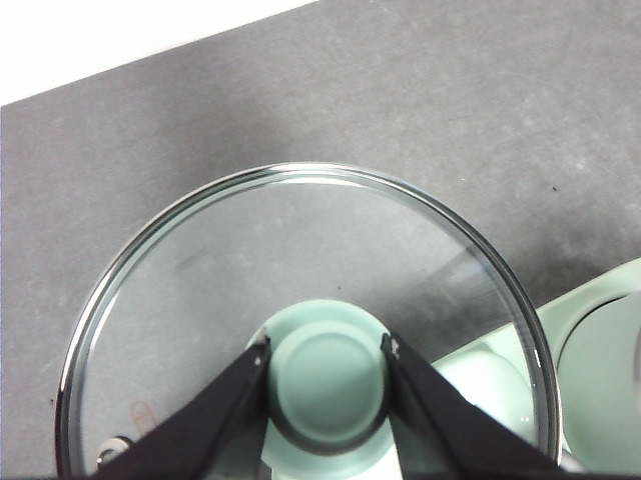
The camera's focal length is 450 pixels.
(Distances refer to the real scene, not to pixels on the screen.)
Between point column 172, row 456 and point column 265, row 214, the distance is 32.0 cm.
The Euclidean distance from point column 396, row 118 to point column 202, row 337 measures 26.8 cm.
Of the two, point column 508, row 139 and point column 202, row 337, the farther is point column 508, row 139.
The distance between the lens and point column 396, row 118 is 44.1 cm.
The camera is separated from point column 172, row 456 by 7.1 cm.
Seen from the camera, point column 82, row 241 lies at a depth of 38.5 cm.
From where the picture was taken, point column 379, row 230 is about 40.2 cm away.
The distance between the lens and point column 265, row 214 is 38.5 cm.
